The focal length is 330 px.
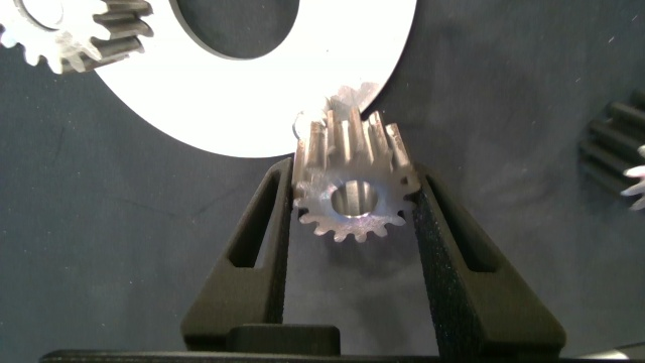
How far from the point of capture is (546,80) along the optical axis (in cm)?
14.3

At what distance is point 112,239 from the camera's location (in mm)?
190

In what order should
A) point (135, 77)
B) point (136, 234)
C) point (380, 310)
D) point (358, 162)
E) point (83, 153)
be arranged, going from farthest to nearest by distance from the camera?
1. point (380, 310)
2. point (136, 234)
3. point (83, 153)
4. point (135, 77)
5. point (358, 162)

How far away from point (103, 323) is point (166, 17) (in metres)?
0.213

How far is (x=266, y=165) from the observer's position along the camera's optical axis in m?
0.165

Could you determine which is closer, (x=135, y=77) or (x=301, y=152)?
(x=301, y=152)

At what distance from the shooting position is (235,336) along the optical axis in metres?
0.061

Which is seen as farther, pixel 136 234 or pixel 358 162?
pixel 136 234

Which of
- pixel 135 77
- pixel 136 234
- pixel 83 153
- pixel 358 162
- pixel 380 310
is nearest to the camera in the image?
pixel 358 162

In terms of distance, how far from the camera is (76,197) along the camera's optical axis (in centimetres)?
17.7

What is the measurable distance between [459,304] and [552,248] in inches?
6.01

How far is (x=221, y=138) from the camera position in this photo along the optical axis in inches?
6.03

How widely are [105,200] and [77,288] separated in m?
0.080

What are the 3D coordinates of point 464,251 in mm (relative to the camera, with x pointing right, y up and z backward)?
(38, -19, -88)

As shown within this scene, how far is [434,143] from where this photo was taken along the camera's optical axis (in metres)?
0.157

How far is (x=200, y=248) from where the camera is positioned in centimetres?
19.2

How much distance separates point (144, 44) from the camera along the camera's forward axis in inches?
5.27

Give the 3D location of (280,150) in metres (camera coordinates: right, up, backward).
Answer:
(-0.019, 0.014, -0.153)

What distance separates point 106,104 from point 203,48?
57mm

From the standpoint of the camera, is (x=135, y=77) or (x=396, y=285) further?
(x=396, y=285)

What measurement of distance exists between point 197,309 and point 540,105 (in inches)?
6.35

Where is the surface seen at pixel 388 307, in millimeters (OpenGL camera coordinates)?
(43, -82, -214)
